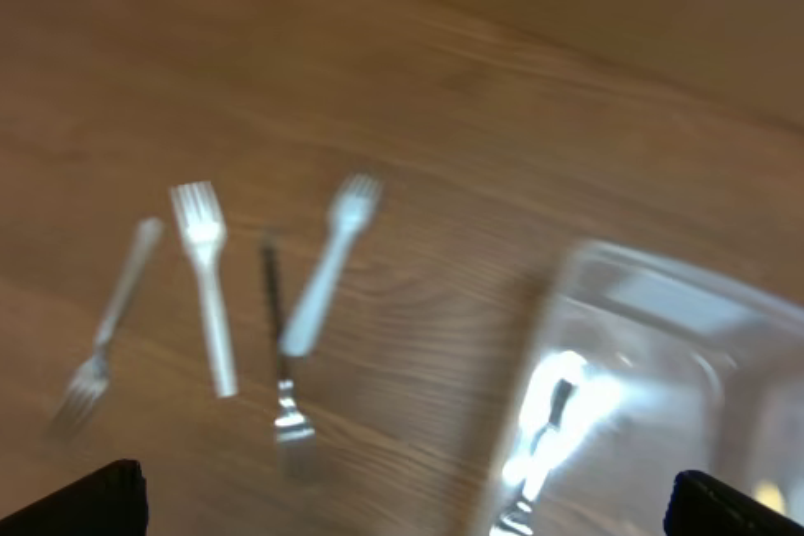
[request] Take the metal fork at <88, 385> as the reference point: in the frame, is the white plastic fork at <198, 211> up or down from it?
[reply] up
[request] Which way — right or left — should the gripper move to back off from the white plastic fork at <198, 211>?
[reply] right
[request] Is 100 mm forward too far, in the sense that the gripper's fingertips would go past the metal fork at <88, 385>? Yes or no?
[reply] no
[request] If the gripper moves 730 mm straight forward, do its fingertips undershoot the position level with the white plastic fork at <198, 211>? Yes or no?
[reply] no
